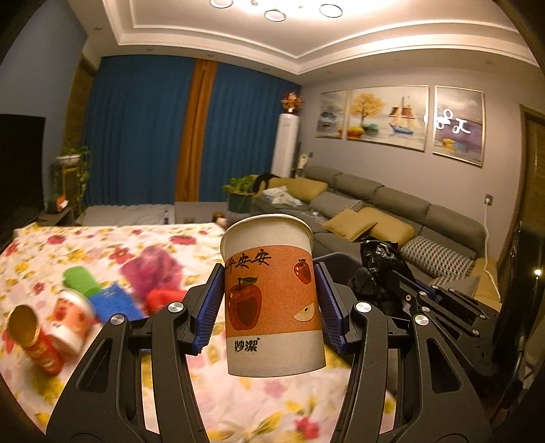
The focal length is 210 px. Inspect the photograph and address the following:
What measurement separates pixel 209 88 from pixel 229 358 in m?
3.519

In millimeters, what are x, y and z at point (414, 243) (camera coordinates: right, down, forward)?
(1225, 225, 1448)

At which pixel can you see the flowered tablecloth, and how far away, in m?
[102,245], 0.418 m

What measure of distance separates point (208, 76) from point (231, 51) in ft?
1.869

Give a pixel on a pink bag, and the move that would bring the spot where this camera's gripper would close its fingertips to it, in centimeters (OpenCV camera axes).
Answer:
[153, 272], offset (-19.7, 5.9, 17.1)

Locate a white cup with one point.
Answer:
(71, 316)

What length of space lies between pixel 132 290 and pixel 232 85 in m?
3.466

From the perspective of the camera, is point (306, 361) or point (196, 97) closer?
point (306, 361)

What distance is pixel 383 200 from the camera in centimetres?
197.3

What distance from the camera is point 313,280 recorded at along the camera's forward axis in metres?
0.101

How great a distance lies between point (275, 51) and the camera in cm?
243.6

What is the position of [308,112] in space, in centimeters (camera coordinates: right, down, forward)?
(69.1, -185.0, 332.6)

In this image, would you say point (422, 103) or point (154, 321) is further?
point (422, 103)

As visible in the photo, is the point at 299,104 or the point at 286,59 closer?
the point at 286,59

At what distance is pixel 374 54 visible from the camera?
162.3 centimetres

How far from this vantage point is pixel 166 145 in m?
2.755

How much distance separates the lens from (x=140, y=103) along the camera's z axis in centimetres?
231.5

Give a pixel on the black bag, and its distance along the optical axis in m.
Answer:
(378,269), 0.182 m

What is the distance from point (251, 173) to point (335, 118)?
1.689 metres

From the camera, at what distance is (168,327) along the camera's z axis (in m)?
0.063

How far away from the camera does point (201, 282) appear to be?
394 mm
